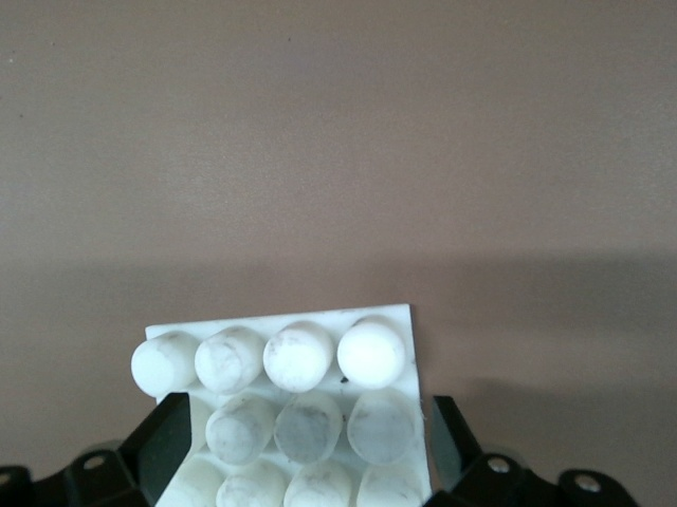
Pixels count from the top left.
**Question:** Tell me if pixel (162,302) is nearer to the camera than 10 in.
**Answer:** Yes.

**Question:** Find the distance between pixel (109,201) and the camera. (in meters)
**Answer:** Estimated at 0.204 m.

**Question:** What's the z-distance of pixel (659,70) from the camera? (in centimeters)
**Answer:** Its depth is about 15.4 cm.

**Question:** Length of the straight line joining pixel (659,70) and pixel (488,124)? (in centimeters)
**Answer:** That's roughly 6.4 cm.

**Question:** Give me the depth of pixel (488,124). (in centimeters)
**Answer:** The camera is 16.7 cm from pixel (488,124).

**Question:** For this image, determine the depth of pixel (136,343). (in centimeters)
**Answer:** It's roughly 20.7 cm from the lens.

